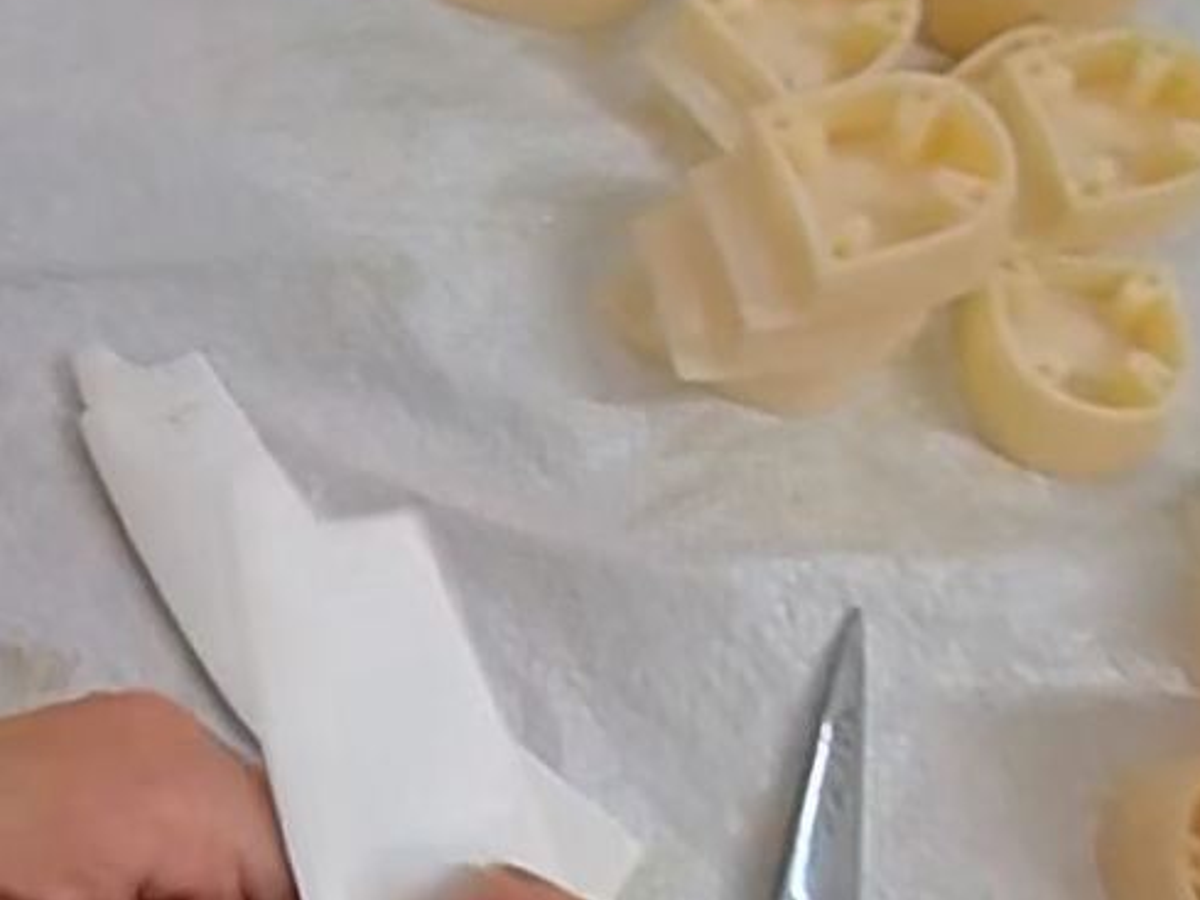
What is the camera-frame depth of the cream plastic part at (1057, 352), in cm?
33.5
